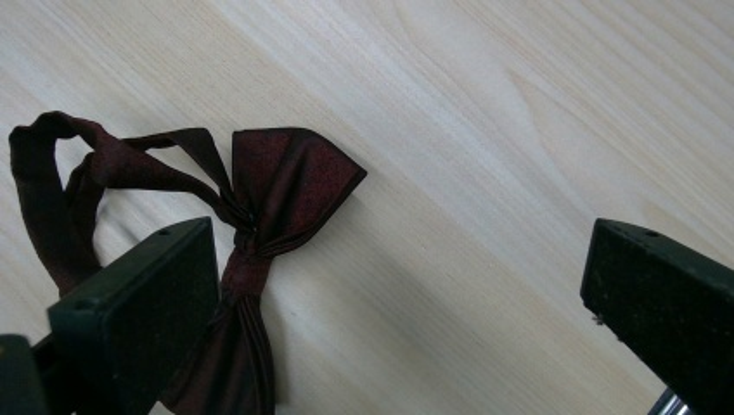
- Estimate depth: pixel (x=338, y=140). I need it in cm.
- Approximately 16.7 centimetres
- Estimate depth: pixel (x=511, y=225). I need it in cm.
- Approximately 16.7 centimetres
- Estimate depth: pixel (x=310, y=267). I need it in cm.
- Approximately 16.1 centimetres
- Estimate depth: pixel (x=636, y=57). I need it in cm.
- Approximately 17.7 centimetres
